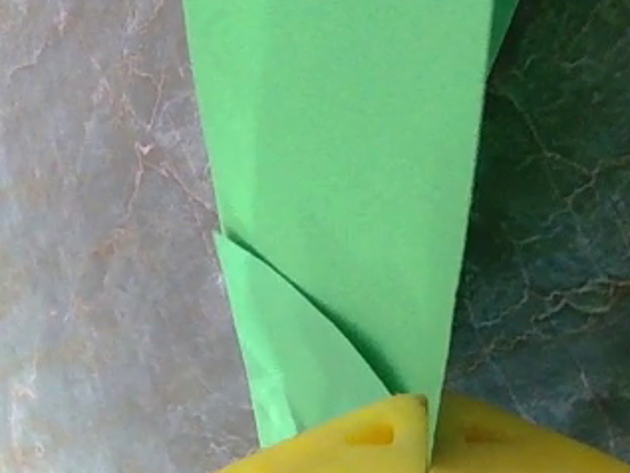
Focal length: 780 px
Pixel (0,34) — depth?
Depth: 34.6 centimetres.
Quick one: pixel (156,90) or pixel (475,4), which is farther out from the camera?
Pixel (156,90) is the farther one.
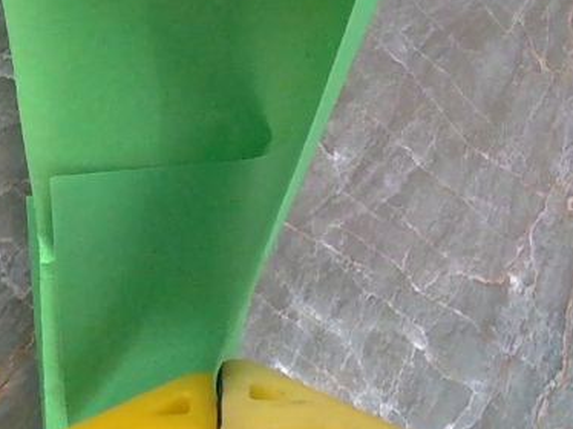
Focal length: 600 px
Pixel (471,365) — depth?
Depth: 15.0 centimetres.
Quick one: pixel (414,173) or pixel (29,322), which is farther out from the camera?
Pixel (414,173) is the farther one.
